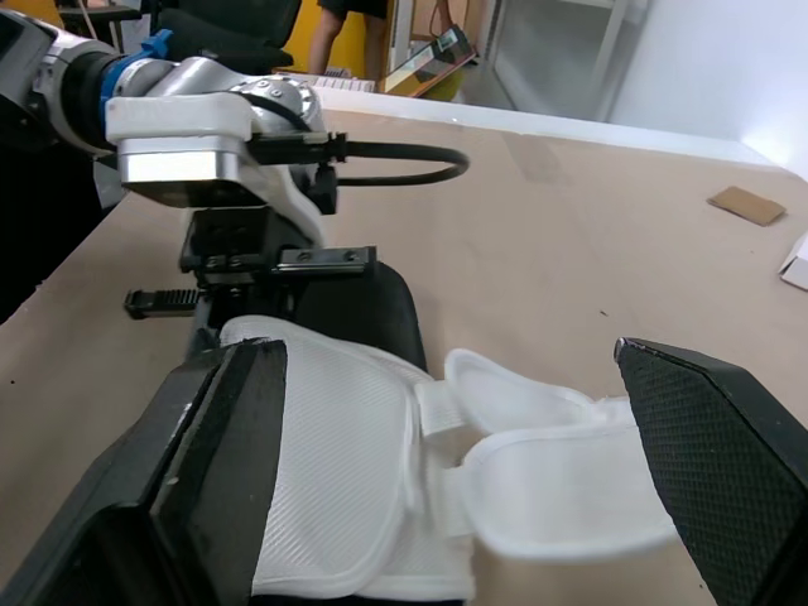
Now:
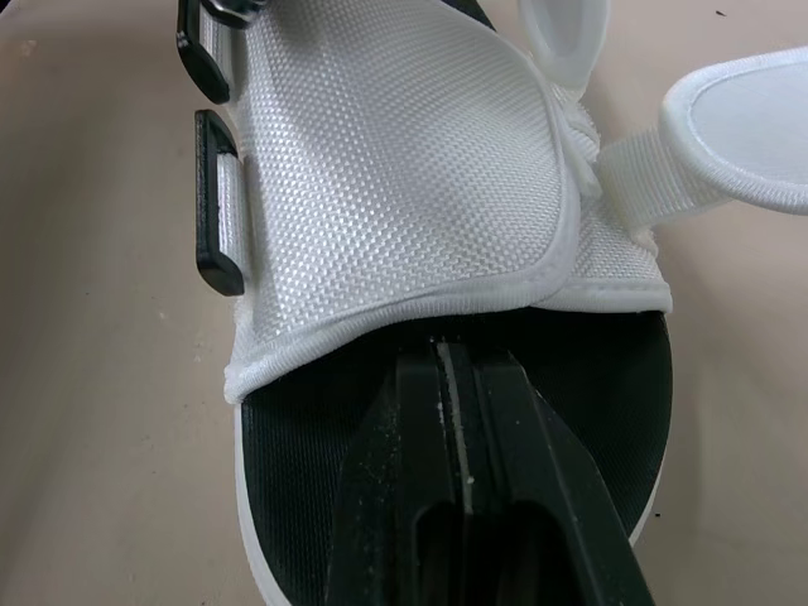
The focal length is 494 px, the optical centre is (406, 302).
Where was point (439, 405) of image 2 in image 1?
out of view
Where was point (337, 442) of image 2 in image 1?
out of view
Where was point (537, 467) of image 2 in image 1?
out of view
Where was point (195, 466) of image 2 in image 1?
out of view
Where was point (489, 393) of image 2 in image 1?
out of view
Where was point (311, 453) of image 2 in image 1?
out of view
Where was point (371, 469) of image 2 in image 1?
on the gripper
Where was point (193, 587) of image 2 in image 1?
out of view
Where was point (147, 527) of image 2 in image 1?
out of view
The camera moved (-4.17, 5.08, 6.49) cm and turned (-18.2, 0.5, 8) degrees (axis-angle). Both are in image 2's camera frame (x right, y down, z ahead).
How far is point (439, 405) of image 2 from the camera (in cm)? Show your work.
Match in image 1: out of view, so can't triangulate
Estimated depth ~ 6.7 cm
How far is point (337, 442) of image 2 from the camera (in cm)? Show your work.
Match in image 1: out of view, so can't triangulate
Estimated depth ~ 8.7 cm
